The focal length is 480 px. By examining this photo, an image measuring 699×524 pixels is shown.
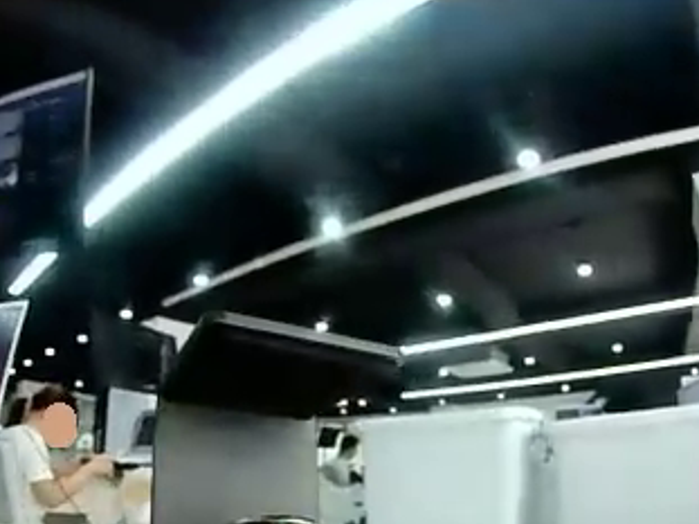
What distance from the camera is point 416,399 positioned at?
5550mm

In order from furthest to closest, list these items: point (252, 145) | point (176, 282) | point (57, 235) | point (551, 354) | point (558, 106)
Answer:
1. point (551, 354)
2. point (176, 282)
3. point (252, 145)
4. point (558, 106)
5. point (57, 235)

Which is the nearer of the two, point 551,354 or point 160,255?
point 160,255

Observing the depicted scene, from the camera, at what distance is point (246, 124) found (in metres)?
3.076

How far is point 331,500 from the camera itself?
3.142m

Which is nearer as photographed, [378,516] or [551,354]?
[378,516]

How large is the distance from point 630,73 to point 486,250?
7.454ft

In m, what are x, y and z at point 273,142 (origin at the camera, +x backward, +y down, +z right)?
(-3.241, -0.847, -0.508)

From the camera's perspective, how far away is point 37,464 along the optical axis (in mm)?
1312

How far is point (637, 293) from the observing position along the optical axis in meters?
4.561

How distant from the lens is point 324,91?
282.9cm

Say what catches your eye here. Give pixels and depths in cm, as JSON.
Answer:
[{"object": "clamp fixture", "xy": [257, 459], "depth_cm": 12.0}]

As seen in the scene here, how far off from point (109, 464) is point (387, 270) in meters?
3.463

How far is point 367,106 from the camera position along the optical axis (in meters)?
2.934

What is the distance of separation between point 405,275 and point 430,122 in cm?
201.7

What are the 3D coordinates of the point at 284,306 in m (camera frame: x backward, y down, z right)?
(-5.342, 0.507, -0.735)

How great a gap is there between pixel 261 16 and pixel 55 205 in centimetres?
201.1

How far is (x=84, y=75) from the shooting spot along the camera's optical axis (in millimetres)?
758
